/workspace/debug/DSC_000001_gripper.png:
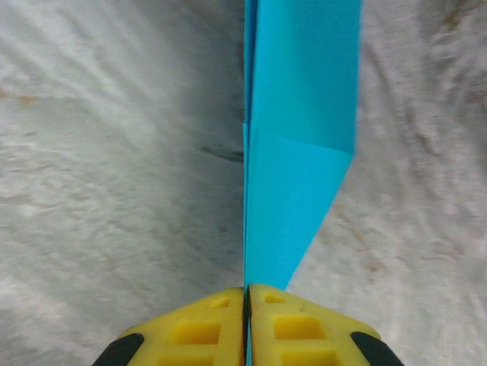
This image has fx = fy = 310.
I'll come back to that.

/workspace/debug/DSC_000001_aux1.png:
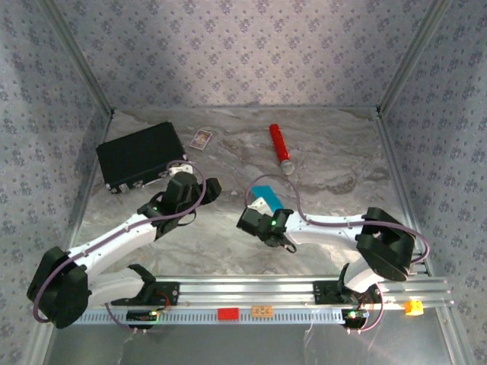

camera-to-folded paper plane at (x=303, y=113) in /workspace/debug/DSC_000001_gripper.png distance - 0.149 m
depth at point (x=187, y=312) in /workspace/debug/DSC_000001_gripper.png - 0.073 m
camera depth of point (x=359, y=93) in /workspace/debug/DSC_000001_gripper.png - 0.162 m
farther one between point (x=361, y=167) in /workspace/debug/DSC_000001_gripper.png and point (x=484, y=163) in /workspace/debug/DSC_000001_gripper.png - point (x=484, y=163) in /workspace/debug/DSC_000001_gripper.png
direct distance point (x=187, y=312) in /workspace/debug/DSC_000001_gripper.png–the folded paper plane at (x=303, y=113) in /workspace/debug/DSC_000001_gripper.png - 0.108 m
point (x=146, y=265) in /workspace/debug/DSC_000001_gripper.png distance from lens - 0.125 m
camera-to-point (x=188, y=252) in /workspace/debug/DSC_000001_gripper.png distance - 0.131 m
